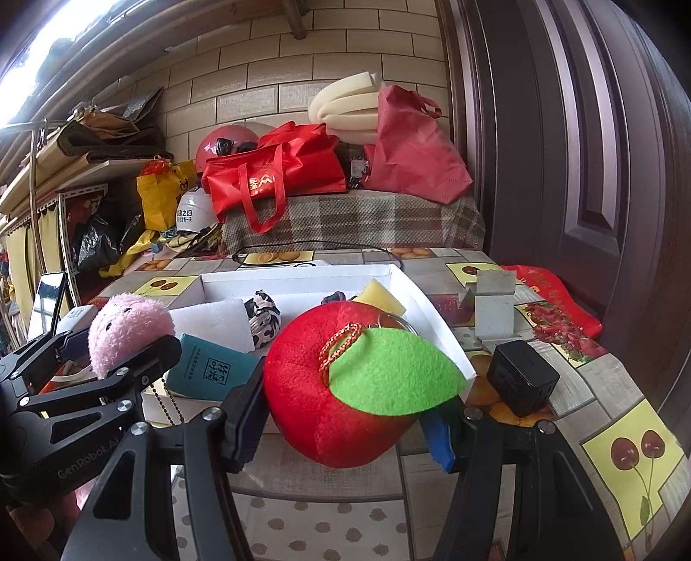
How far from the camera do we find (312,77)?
77.2 cm

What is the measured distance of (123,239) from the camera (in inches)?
28.17

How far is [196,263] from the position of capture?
0.556 metres

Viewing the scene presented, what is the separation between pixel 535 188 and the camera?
570mm

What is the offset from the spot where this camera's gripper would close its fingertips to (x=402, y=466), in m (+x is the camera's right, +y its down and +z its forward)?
(0.039, 0.081, 0.020)

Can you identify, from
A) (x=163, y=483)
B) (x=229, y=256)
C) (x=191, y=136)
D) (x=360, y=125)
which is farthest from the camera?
(x=191, y=136)

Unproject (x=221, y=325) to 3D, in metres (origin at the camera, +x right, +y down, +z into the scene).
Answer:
(-0.103, 0.028, 0.210)

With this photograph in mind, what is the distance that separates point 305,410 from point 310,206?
643 millimetres

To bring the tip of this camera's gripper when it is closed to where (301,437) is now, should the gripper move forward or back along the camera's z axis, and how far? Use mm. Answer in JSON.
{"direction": "back", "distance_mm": 50}

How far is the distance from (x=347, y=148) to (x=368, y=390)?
33.07 inches

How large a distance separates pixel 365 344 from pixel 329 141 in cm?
71.0

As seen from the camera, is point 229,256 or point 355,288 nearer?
point 355,288

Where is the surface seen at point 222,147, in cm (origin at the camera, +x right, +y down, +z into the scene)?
(-37.4, -45.2, 67.9)

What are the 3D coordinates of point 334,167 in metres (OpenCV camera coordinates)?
(-0.023, -0.334, 0.655)

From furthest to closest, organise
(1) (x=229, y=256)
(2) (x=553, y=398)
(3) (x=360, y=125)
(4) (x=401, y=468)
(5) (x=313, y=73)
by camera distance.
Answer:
(5) (x=313, y=73) > (3) (x=360, y=125) > (1) (x=229, y=256) > (2) (x=553, y=398) > (4) (x=401, y=468)

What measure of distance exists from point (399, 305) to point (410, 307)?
9.5 cm

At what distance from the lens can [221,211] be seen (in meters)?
0.658

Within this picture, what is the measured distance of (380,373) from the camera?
0.075 metres

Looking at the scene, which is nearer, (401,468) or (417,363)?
(417,363)

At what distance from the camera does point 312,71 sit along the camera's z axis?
2.497 feet

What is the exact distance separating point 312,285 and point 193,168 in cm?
83.8

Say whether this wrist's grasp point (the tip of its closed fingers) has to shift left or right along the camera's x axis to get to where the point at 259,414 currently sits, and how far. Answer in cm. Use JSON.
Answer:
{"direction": "left", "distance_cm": 3.1}

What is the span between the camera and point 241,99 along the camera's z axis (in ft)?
2.623

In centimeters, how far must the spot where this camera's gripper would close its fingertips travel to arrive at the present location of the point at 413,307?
20.2

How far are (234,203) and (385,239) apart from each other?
41.0 centimetres

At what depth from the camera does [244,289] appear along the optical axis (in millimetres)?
374

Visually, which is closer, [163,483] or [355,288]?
[163,483]
